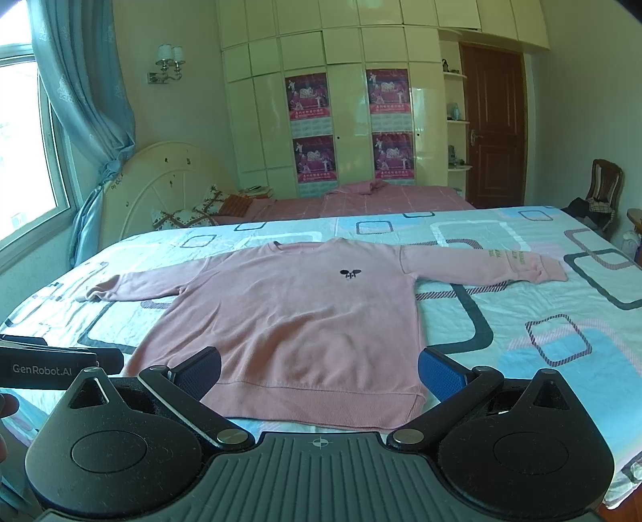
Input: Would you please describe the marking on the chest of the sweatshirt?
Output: There is a small dark emblem on the chest of the sweatshirt.
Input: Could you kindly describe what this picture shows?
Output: A pink long-sleeved sweatshirt is spread out on a bed in a room with a window, a blue curtain, glossy pale yellow cabinets and a brown door, with black gripper parts in the foreground.
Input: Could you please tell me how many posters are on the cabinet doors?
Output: Four posters
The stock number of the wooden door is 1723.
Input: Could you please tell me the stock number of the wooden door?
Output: 1723
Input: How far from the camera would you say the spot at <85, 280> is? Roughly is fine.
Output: about 0.7 m
